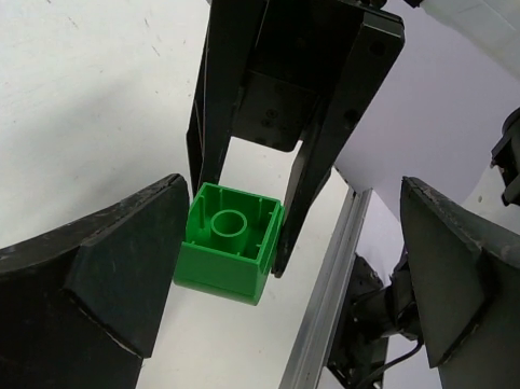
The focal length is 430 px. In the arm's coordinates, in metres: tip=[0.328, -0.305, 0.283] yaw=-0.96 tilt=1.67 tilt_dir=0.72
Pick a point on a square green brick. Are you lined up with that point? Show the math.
Square green brick: pixel (232, 227)
Going straight down, the gripper lands at: (246, 211)
Offset right in the image ~ 0.000 m
Offset up in the image ~ -0.005 m
Image right, in the arm's axes = (cos(yaw), sin(yaw)) = (cos(-0.96), sin(-0.96)) = (0.574, -0.819)
Image up, in the arm's axes = (-sin(yaw), cos(yaw)) = (0.819, 0.574)
Move = offset right * image right + offset up * image up = 0.000 * (0.574, -0.819) + (-0.005) * (0.819, 0.574) = (-0.004, -0.003) m
New position = tip + move = (0.328, -0.305) + (-0.004, -0.003) = (0.324, -0.308) m
Distance to move = sqrt((-0.004)**2 + (-0.003)**2) = 0.005 m
Lined up (within 0.02 m)? 0.005 < 0.02, so yes
